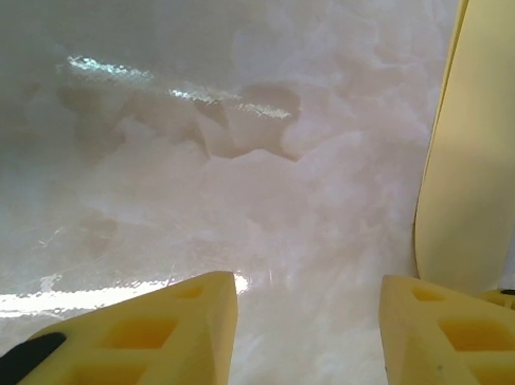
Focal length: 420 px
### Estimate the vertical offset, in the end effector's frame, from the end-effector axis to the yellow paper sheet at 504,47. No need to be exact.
The gripper should go 0.02 m up.

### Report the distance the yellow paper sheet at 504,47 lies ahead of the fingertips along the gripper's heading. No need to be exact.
Close to 0.15 m.

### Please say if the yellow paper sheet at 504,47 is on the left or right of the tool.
The yellow paper sheet at 504,47? right.

